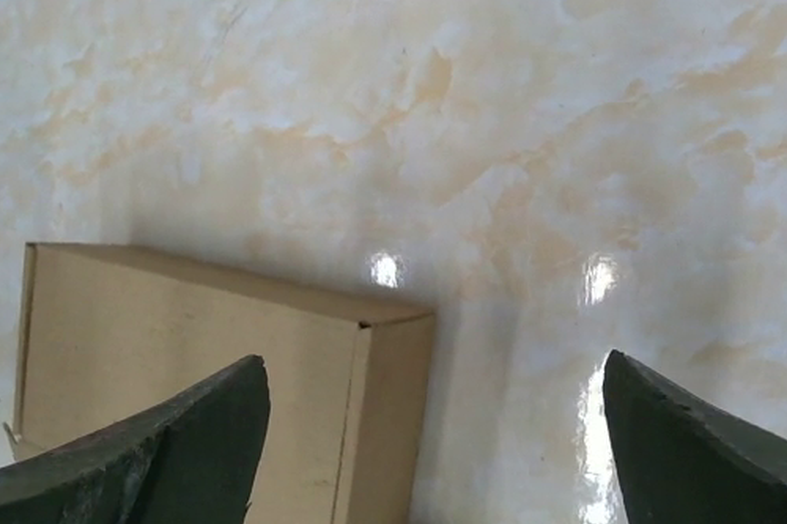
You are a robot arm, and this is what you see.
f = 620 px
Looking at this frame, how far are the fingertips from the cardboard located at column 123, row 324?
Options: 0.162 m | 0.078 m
0.162 m
